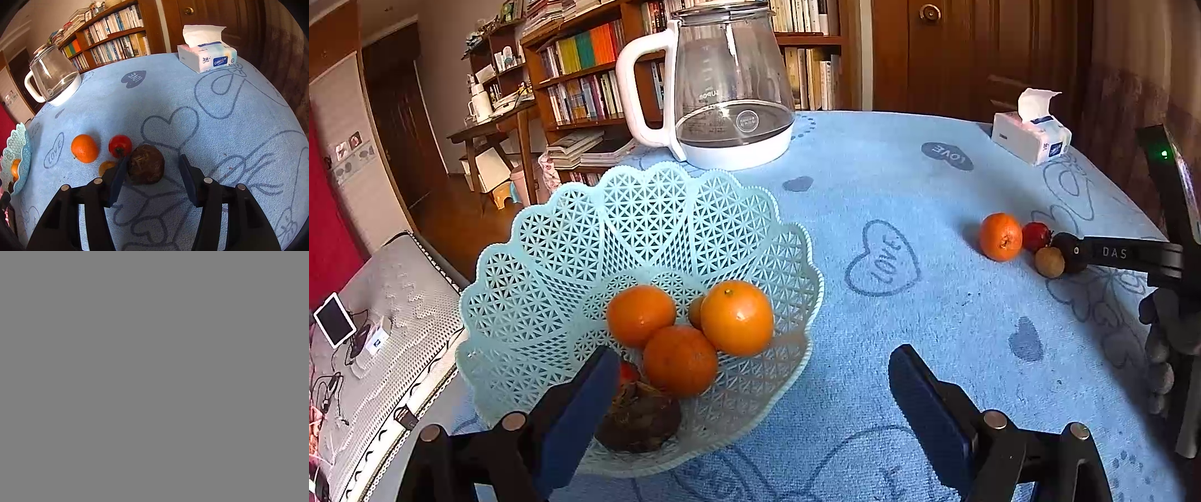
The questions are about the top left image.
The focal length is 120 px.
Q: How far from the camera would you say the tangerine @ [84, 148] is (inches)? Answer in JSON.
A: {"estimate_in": 4.8}
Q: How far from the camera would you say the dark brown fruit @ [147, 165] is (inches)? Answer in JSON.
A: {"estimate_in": 4.2}
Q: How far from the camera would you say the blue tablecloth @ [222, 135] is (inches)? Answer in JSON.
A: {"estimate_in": 5.0}
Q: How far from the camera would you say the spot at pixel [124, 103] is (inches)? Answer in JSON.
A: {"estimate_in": 7.8}
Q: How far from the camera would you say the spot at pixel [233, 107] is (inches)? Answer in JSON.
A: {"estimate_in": 5.8}
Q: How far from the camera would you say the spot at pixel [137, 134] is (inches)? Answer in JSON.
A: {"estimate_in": 6.1}
